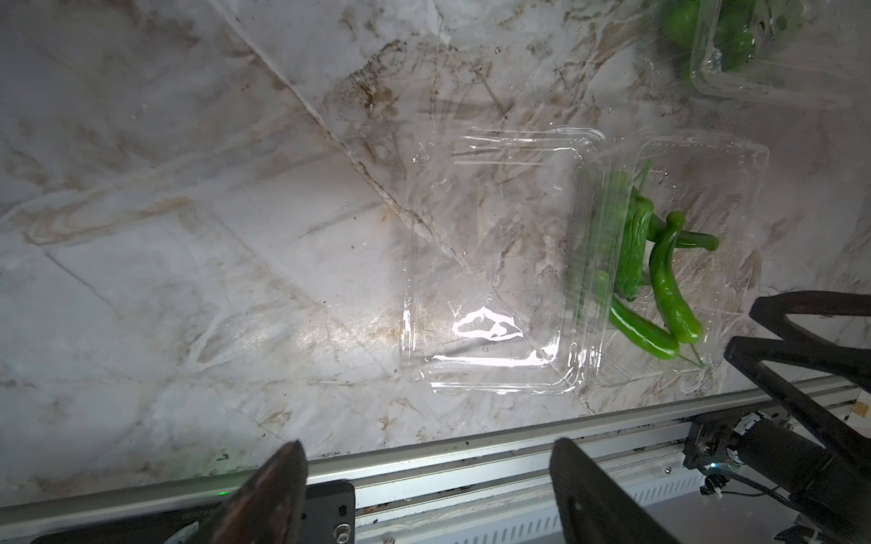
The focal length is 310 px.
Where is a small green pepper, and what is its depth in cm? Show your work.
Location: (678, 318)
Endpoints: (664, 229), (683, 342)
Size in pixels = √((683 − 664)² + (342 − 229)²) = 115 px
Physical size ≈ 8.4 cm
Depth = focal length × physical size ÷ size in pixels = 310 × 8.4 ÷ 115 = 22.6 cm
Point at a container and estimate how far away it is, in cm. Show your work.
Location: (518, 206)
Endpoints: (510, 391), (521, 132)
Size in pixels = √((521 − 510)² + (391 − 132)²) = 259 px
Physical size ≈ 20.2 cm
Depth = focal length × physical size ÷ size in pixels = 310 × 20.2 ÷ 259 = 24.2 cm
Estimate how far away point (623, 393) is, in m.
0.327
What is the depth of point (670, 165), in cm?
27.1
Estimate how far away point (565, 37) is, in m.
0.214
